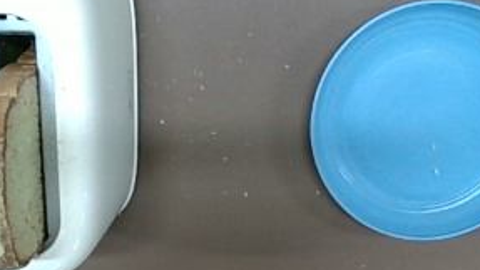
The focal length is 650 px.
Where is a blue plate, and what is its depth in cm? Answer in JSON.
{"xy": [432, 109], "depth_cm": 54.7}
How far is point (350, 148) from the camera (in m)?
0.551
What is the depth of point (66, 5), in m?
0.373
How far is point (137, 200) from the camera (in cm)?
57.2
